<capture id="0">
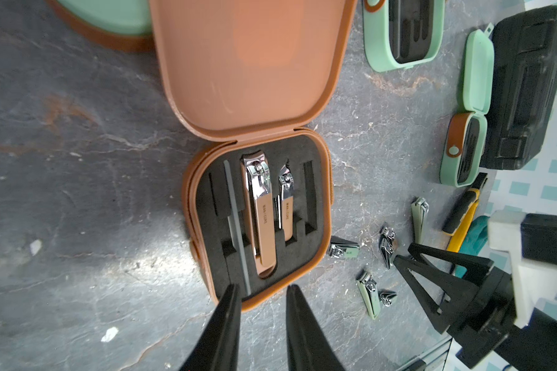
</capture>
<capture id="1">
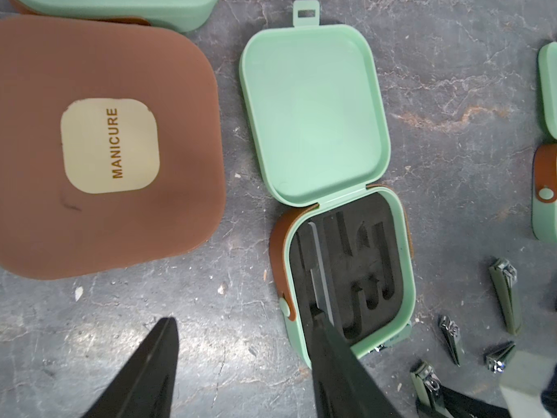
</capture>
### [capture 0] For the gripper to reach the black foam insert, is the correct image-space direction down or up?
up

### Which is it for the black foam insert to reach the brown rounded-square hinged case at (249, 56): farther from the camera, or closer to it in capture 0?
closer

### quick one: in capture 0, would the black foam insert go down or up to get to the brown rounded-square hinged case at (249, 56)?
up

